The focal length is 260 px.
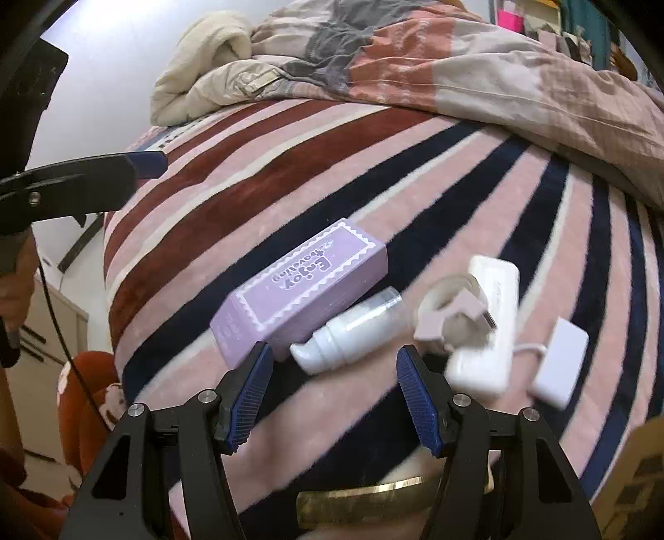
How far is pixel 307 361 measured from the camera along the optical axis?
0.400ft

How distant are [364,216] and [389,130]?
167mm

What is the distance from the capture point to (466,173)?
0.20 m

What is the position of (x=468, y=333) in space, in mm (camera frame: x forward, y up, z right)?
(107, -24, 65)

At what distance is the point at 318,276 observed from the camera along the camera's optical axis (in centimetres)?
13.3

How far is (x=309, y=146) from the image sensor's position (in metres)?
0.27

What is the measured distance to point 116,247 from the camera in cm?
24.3

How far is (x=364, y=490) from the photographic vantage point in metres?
0.08

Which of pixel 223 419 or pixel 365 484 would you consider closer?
pixel 223 419

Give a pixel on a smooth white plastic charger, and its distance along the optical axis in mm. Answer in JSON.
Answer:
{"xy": [486, 337], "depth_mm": 106}

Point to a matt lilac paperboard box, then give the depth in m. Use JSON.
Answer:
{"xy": [303, 287], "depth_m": 0.130}

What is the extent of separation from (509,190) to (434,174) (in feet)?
0.25

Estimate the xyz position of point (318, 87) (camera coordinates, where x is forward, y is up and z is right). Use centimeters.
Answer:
(36.8, 35.9, -2.2)

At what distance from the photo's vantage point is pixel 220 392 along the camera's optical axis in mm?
78

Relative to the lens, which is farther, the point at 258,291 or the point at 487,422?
the point at 258,291

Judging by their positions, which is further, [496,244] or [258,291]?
[496,244]

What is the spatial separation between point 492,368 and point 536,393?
3.9 centimetres

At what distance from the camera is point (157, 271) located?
0.635 feet

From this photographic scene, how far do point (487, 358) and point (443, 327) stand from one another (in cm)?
3.0
